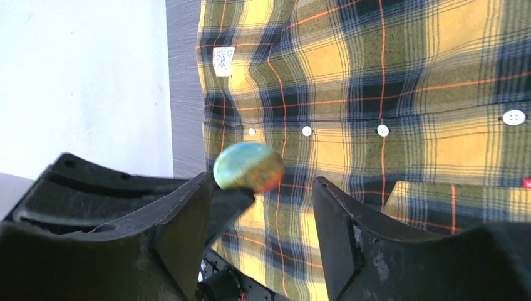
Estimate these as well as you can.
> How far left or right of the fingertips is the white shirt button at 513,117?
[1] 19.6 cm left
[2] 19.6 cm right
2
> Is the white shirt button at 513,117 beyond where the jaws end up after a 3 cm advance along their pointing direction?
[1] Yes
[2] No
1
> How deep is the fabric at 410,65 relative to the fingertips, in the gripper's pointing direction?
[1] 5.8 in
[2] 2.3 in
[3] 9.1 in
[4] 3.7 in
1
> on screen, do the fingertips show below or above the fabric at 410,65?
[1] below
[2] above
1
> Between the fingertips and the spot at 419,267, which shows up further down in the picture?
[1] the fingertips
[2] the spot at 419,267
2
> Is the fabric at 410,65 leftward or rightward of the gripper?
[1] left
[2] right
2
